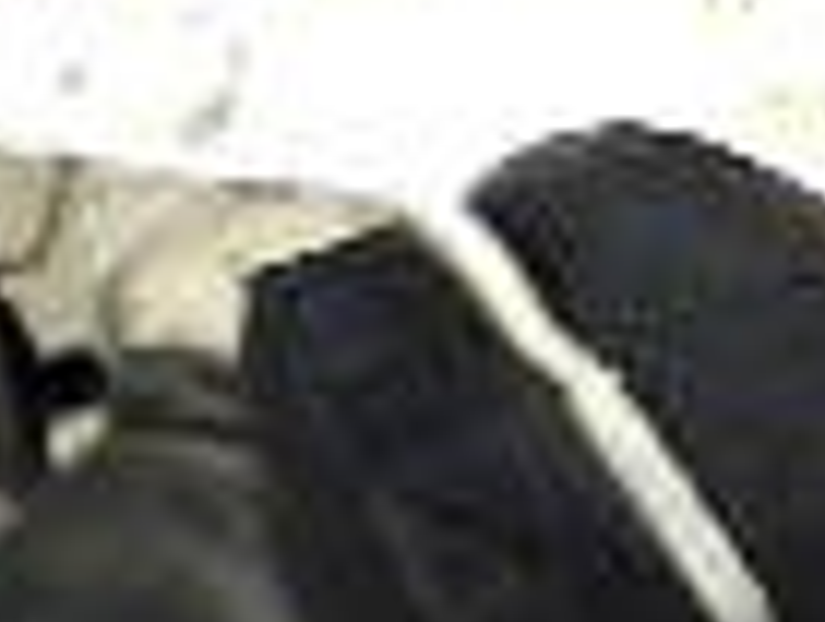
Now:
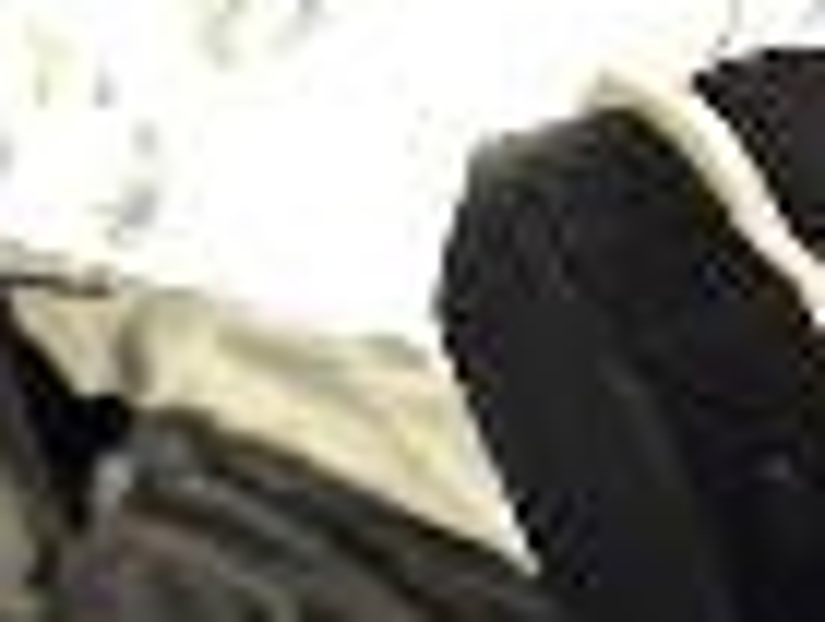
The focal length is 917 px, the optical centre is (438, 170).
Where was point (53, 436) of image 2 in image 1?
[25, 391]
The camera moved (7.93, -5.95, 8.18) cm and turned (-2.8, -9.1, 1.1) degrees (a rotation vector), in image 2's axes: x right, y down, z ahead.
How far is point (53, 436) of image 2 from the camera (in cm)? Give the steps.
Match in image 1: (25, 391)
Lens distortion: too large to triangulate
Estimated depth ≈ 66.8 cm
